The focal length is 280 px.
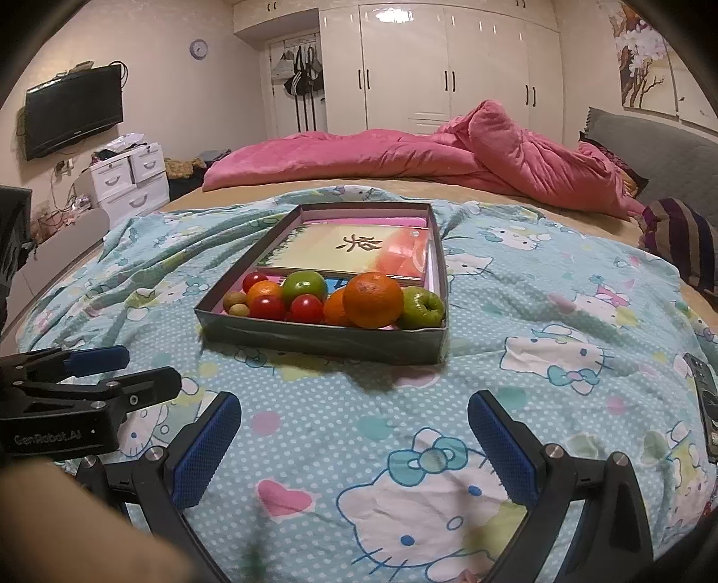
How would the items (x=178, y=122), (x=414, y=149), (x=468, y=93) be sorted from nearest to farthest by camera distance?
(x=414, y=149), (x=178, y=122), (x=468, y=93)

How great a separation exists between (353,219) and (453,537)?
439 mm

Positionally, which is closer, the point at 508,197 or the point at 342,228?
the point at 342,228

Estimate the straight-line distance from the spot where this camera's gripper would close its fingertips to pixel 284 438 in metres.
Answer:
0.07

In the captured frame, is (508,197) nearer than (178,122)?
Yes

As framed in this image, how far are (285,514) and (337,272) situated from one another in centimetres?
23.8

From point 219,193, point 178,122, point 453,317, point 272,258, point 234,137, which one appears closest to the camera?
point 453,317

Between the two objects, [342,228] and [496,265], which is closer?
[496,265]

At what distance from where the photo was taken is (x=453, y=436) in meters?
0.15

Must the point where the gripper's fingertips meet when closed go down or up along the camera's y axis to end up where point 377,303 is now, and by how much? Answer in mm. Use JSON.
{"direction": "up", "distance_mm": 43}

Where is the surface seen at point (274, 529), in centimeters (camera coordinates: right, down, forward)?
(-4.5, 11.8, 11.2)

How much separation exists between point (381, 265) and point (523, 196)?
59.1cm

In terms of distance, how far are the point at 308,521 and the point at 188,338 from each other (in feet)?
0.67

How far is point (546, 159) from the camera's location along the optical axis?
50.8 cm

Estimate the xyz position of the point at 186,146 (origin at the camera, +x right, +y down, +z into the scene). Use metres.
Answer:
(-1.457, -1.432, 1.697)

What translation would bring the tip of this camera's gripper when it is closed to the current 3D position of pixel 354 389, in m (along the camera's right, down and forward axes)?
(-0.003, 0.017, 0.062)

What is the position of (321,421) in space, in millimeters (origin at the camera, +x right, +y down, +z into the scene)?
(-23, 70, 169)

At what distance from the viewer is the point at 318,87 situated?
239.9 centimetres

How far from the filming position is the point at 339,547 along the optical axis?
0.11 metres

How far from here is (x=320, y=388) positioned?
0.638 ft

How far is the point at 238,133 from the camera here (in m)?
2.33

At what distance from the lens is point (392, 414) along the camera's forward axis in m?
0.17

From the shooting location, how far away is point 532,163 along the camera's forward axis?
21.03 inches

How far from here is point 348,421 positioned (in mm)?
169

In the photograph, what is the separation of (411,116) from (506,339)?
2677 mm

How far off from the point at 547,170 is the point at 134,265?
3.061 ft

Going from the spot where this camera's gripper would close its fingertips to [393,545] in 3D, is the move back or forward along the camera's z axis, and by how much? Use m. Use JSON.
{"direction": "back", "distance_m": 0.025}
